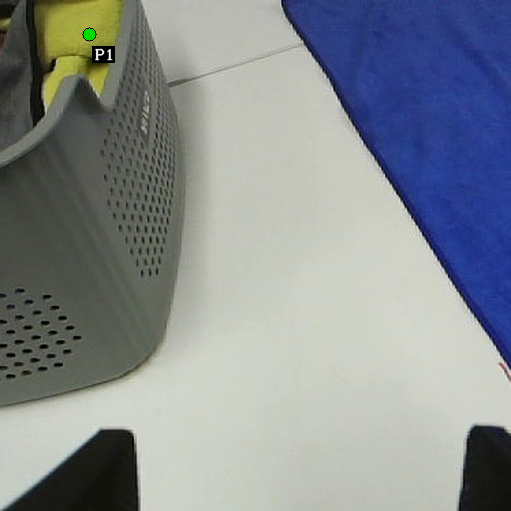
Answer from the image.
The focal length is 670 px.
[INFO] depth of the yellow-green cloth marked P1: 47.7 cm.
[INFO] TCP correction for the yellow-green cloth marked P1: Left by 14.0 cm / up by 7.6 cm.
